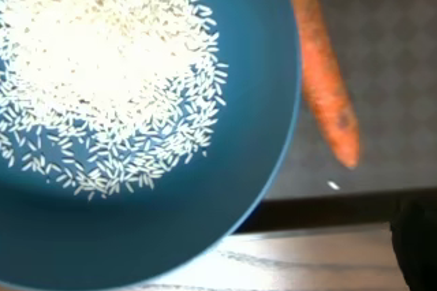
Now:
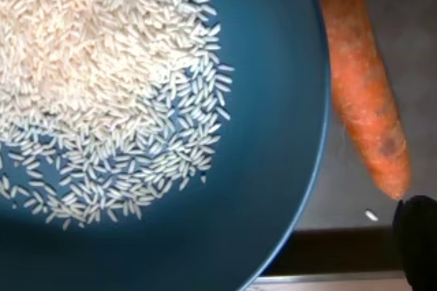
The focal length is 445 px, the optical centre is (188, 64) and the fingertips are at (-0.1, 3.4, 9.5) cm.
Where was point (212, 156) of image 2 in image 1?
[211, 135]
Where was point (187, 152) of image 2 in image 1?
[192, 132]
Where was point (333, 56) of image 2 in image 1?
[302, 52]
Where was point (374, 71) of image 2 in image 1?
[331, 63]
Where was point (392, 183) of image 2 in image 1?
[346, 152]
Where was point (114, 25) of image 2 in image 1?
[141, 30]
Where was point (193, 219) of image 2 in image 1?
[192, 187]
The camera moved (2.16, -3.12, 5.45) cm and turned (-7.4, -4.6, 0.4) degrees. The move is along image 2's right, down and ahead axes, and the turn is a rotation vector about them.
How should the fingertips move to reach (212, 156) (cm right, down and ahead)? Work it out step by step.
Match in image 1: (211, 135)
Lens distortion: small
Without the rotation = (211, 135) rotated by (7.4, 4.6, -0.4) degrees = (247, 77)
Parallax in y = 77 − 156 = -79 px
Pixels from centre = 77 − 64 = 13 px
Depth = (focal length × move down − pixels from centre × move ahead) / parallax = (445 × (-3.12) − 13 × 5.45) / (-79) = (-1388.4 − 70.85) / (-79) = -1459.25 / (-79) = 18.5 cm
Right of the camera = (x − centre x) × depth / focal length = (212 − 188) × 18.5 / 445 = 1.0 cm
Down from the camera = (y − centre y) × depth / focal length = (156 − 64) × 18.5 / 445 = 3.8 cm
From the fingertips = (right, down, depth) − fingertips = (1.0, 3.8, 18.5) − (-0.1, 3.4, 9.5) = (1.1, 0.4, 9.0) cm
Between the fingers? no
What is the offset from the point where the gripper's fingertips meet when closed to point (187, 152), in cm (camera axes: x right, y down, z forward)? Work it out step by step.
Match in image 1: (192, 132)
Lens distortion: small
Without the rotation = (192, 132) rotated by (7.4, 4.6, -0.4) degrees = (228, 74)
Parallax in y = 74 − 152 = -78 px
Pixels from centre = 74 − 64 = 10 px
Depth = (focal length × move down − pixels from centre × move ahead) / parallax = (445 × (-3.12) − 10 × 5.45) / (-78) = (-1388.4 − 54.5) / (-78) = -1442.9 / (-78) = 18.5 cm
Right of the camera = (x − centre x) × depth / focal length = (187 − 188) × 18.5 / 445 = 0.0 cm
Down from the camera = (y − centre y) × depth / focal length = (152 − 64) × 18.5 / 445 = 3.7 cm
From the fingertips = (right, down, depth) − fingertips = (0.0, 3.7, 18.5) − (-0.1, 3.4, 9.5) = (0.1, 0.3, 9.0) cm
Between the fingers? no
